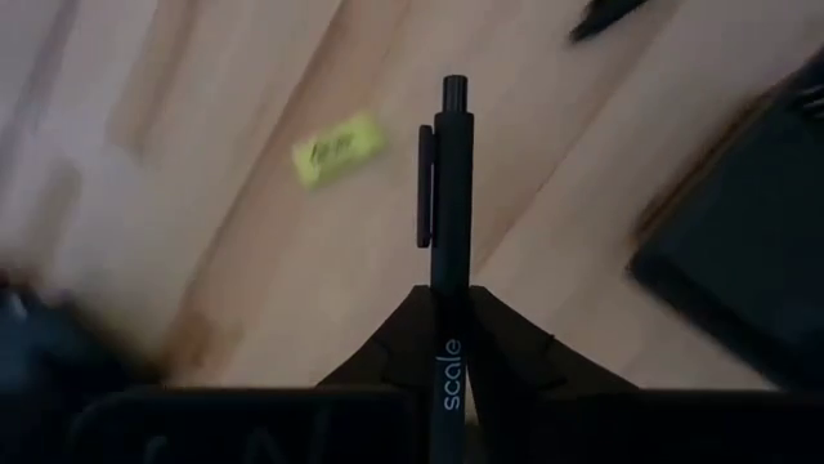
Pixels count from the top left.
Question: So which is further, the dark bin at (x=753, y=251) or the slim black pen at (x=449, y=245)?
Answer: The dark bin lies farther out.

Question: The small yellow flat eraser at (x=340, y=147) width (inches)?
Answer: Close to 0.9in.

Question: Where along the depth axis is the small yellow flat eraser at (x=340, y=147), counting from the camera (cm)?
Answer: 22.4cm or so.

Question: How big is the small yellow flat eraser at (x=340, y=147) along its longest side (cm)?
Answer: Looks like 5.4cm.

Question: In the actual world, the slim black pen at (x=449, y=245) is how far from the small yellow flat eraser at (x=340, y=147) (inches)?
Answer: That's roughly 5.7in.

